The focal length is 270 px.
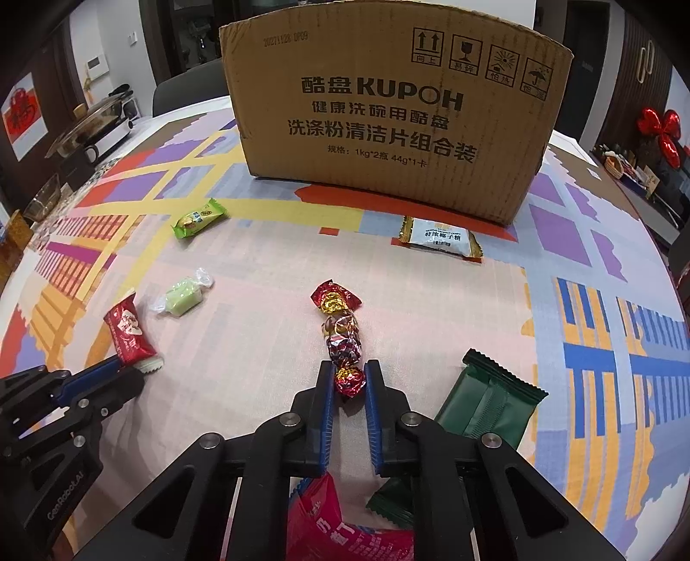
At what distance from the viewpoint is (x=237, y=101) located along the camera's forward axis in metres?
0.15

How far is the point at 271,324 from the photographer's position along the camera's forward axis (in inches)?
5.71

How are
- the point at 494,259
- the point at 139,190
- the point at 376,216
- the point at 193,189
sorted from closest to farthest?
the point at 494,259 → the point at 376,216 → the point at 193,189 → the point at 139,190

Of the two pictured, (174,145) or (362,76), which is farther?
(174,145)

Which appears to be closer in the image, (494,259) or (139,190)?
(494,259)

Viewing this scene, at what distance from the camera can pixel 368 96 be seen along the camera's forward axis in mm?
133

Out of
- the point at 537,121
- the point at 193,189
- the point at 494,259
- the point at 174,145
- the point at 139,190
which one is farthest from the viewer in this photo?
the point at 174,145

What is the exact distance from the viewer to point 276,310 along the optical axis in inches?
5.90

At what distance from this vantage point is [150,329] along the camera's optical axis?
14.4 centimetres

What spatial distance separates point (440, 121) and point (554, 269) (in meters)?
0.14

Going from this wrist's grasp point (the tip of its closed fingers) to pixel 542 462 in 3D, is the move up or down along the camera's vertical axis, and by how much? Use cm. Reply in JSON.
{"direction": "down", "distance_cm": 5.3}

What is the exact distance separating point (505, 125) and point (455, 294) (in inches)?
4.47

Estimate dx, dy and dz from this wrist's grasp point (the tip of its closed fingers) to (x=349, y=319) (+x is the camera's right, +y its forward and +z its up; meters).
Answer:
(-0.001, 0.001, 0.025)

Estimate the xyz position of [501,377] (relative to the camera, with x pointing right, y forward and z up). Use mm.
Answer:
(76, 113, -40)

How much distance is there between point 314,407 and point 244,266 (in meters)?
0.12

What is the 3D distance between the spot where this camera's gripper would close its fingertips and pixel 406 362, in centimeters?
2.9

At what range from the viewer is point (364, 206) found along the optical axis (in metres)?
0.20

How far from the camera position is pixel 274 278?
16.2 cm

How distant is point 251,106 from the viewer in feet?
0.51

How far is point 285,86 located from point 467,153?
0.433 ft

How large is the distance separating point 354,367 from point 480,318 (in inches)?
3.22

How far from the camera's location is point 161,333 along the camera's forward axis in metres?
0.14

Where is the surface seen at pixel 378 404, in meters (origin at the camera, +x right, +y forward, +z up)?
(0.010, 0.088, -0.038)

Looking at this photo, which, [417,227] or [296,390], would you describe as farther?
[417,227]

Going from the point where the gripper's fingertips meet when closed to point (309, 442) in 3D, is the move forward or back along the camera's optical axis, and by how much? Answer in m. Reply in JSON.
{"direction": "back", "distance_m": 0.059}

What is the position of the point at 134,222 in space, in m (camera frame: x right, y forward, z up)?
(-0.235, 0.211, 0.081)

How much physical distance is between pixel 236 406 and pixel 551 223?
0.29 metres
